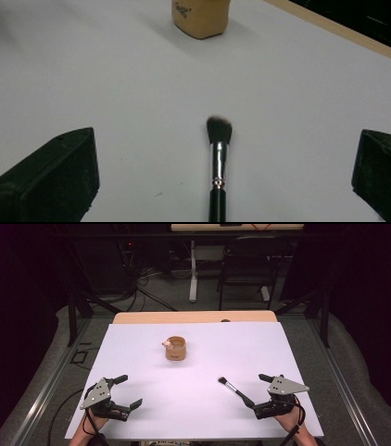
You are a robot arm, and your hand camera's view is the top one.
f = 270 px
Which is nearer to the camera, would you say: the point at x=281, y=47 or the brush at x=216, y=184? Tell me briefly. Answer: The brush at x=216, y=184.
I want to know how far the point at x=109, y=81 is from the camera. No need to be exact. Answer in a sentence. Answer: The point at x=109, y=81 sits about 292 mm away.
In the actual world, the brush at x=216, y=184 is how far from the point at x=354, y=88? No need to be exact. Answer in a sentence. Answer: I'd say 227 mm.
